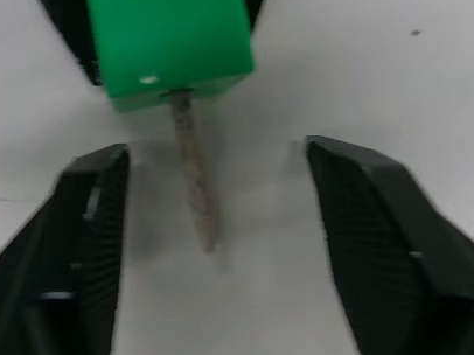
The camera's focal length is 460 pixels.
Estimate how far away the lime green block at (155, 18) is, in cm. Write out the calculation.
Real size: about 2.7 cm
Opposite edges: (93, 30), (244, 3)
Apparent size = sqrt((244 - 93)^2 + (30 - 3)^2) = 153 px
Distance = focal length * real size / apparent size = 460 * 2.7 / 153 = 8.1 cm
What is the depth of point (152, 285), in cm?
9.9
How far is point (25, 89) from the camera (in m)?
0.104
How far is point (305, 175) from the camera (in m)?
0.108
